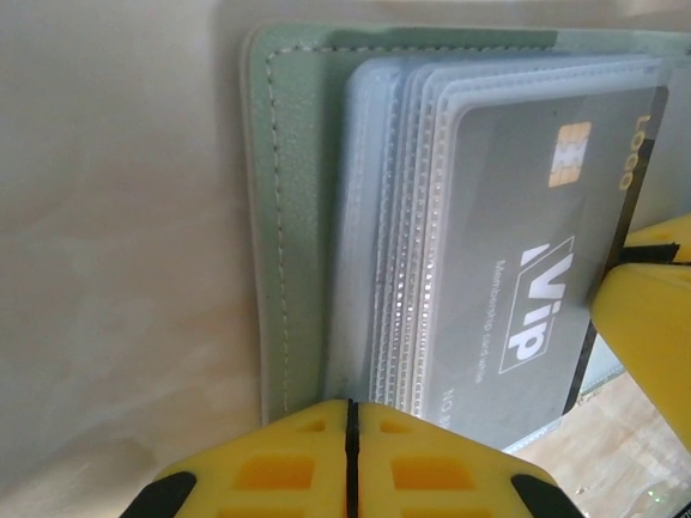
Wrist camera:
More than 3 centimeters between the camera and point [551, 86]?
Yes.
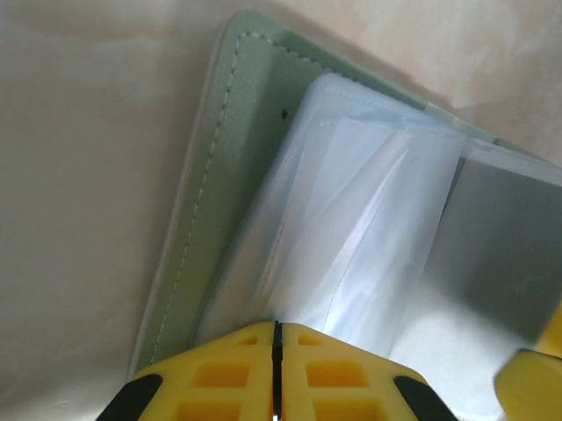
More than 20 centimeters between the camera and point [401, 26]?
No.
